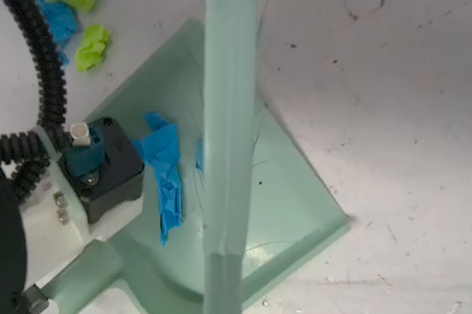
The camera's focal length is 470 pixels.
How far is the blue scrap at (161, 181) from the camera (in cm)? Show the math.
Physical span ≈ 7.7 cm
Edge pixels: (152, 111), (168, 236)
Apparent span = √((168 - 152)² + (236 - 111)²) = 126 px
Distance = focal length × physical span / apparent span = 470 × 7.7 / 126 = 28.7 cm
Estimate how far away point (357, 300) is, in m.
0.269
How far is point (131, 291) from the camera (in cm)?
29.1
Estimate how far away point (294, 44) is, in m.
0.279
